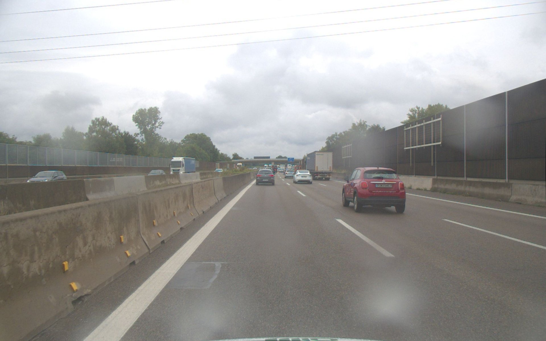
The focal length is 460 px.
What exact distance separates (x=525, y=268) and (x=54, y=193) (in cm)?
1542

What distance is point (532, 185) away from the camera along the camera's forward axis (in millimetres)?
22824

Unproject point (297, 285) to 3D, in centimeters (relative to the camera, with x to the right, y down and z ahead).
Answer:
(26, 146, 596)

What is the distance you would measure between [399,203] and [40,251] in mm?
12217

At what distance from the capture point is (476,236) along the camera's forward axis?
10547mm

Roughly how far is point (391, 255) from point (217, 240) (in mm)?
3506

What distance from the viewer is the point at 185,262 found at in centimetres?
725

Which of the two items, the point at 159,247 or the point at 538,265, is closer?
the point at 538,265

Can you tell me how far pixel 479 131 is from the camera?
106 feet

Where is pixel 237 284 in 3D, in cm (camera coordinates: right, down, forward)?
(-52, 144, 595)

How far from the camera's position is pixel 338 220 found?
13406mm

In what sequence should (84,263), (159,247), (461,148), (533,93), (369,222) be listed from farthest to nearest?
1. (461,148)
2. (533,93)
3. (369,222)
4. (159,247)
5. (84,263)

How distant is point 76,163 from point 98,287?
6077 cm

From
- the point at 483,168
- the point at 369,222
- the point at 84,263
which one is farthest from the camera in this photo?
the point at 483,168

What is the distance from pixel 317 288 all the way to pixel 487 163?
28.7m

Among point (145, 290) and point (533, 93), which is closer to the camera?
point (145, 290)

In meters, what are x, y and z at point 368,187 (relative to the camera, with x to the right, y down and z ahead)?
(2.99, 0.63, 15.13)

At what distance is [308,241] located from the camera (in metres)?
9.39

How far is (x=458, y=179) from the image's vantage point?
31787mm

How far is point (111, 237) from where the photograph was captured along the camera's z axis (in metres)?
6.35

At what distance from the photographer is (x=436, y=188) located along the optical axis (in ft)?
116

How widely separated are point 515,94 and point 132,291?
27677 mm

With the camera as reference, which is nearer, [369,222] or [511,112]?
[369,222]
